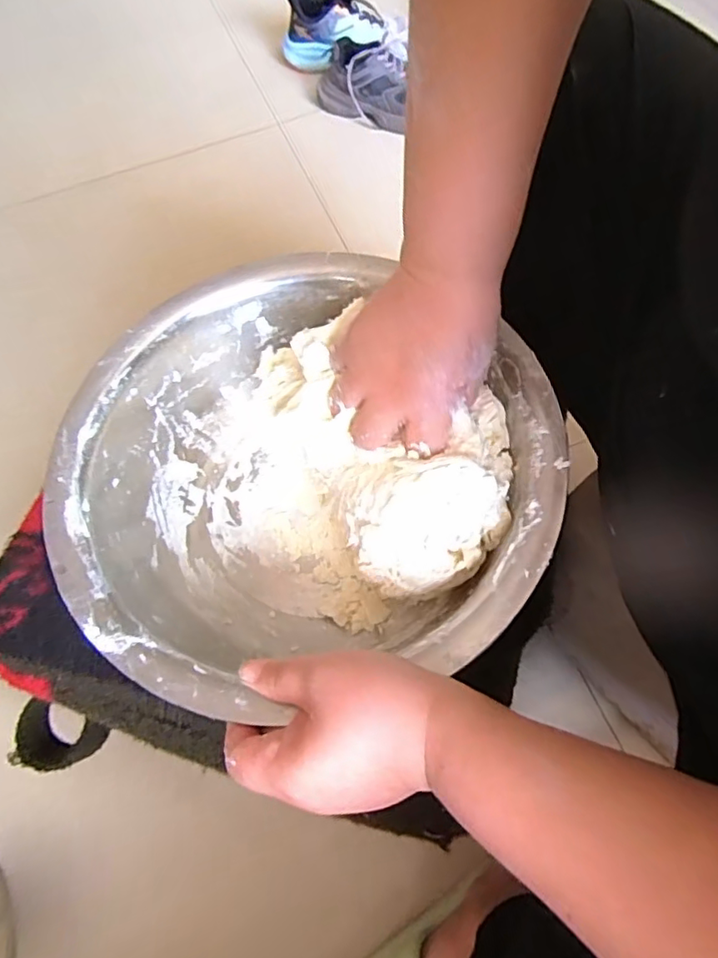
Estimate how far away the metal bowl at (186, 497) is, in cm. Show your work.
Edges: (42, 487), (566, 487)
Physical span: about 34.7 cm
Apparent span = 566 - 42 = 524 px
Focal length: about 570 px
Depth = focal length * physical span / apparent span = 570 * 34.7 / 524 = 37.7 cm
